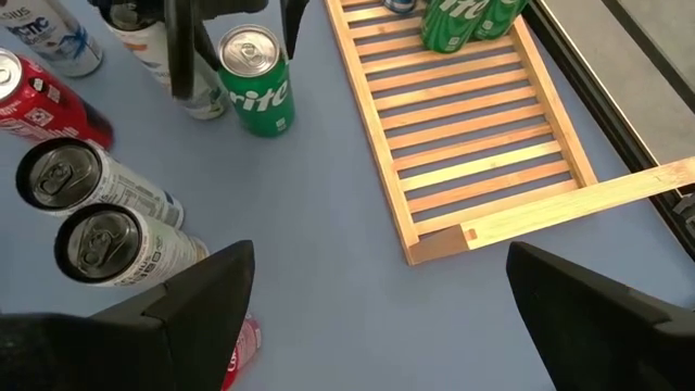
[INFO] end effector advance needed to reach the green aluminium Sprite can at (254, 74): 236 mm
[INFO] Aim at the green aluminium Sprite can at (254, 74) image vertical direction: up
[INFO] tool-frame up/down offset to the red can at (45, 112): up 18 mm
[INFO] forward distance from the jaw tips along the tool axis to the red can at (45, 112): 219 mm
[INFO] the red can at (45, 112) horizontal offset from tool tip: left 284 mm
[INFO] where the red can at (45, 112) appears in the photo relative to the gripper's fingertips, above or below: above
